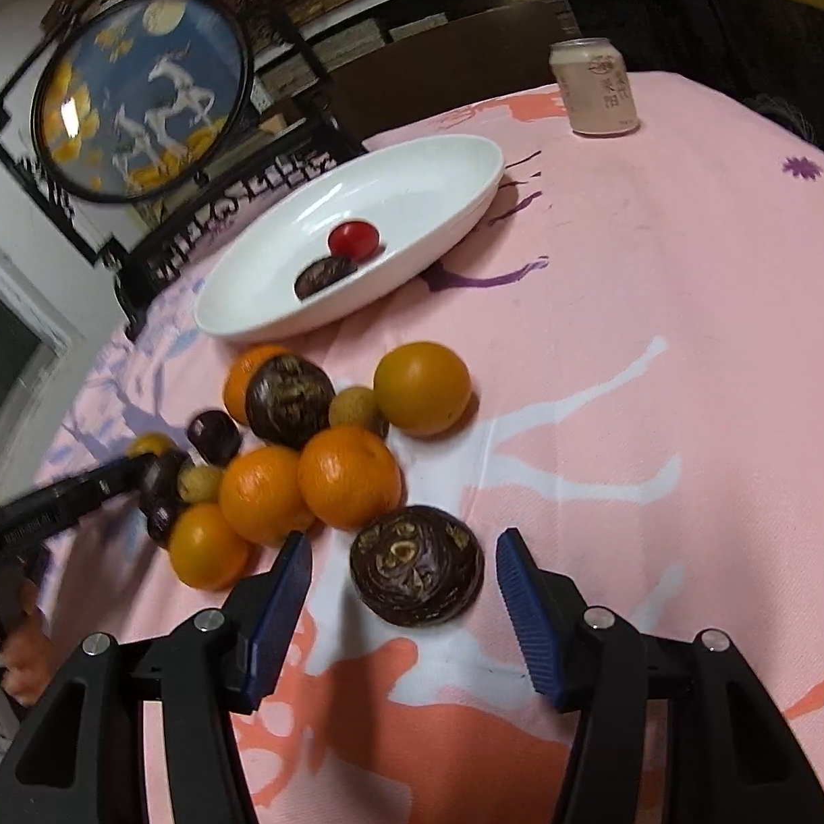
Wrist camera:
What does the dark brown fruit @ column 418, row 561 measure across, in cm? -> 3.9 centimetres
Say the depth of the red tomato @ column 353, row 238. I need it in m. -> 0.240 metres
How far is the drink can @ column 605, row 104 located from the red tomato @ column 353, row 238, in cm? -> 24.3 centimetres
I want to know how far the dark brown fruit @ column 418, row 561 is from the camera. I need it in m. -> 0.116 metres
